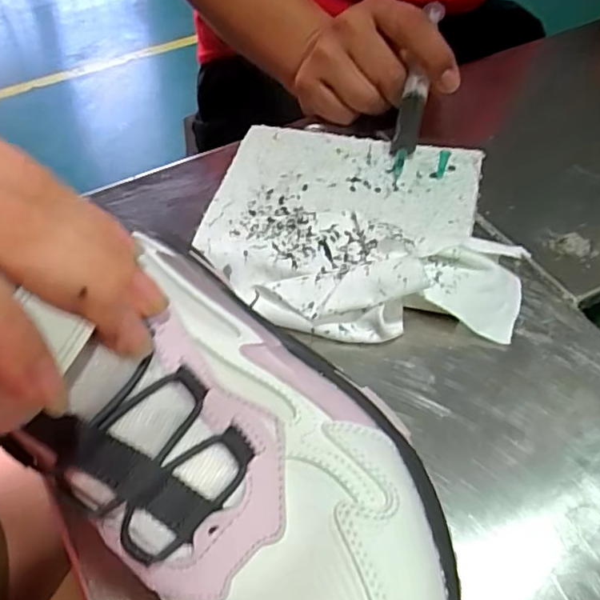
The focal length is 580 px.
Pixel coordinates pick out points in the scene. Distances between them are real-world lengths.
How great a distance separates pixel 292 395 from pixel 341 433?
0.069 feet

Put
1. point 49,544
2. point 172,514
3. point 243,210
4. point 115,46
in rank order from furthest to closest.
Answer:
point 115,46
point 49,544
point 243,210
point 172,514

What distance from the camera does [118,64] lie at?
1.944m

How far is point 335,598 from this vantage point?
16.5cm

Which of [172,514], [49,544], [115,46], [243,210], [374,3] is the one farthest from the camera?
[115,46]

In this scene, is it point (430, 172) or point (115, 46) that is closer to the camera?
point (430, 172)

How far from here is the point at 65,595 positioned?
66.3 centimetres

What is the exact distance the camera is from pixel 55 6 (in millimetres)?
2227

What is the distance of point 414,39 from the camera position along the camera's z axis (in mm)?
398

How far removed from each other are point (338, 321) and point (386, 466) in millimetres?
135

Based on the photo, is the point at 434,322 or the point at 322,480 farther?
the point at 434,322

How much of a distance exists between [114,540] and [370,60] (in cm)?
36.3

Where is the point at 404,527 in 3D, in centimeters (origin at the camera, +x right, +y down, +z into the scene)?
(3.2, 7.1, 17.7)

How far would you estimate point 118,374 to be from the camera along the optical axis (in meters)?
0.168

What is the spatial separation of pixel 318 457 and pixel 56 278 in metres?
0.098

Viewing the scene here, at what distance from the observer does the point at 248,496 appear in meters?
0.176

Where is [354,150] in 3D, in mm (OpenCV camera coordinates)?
(36, -101, 405)

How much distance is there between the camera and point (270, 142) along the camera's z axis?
41.0 centimetres

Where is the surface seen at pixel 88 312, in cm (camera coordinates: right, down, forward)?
(-5.8, 0.3, 15.5)

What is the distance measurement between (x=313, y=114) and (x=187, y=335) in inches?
12.09

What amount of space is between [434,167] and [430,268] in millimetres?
88

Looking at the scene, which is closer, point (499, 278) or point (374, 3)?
point (499, 278)

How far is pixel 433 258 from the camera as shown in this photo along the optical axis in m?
0.332
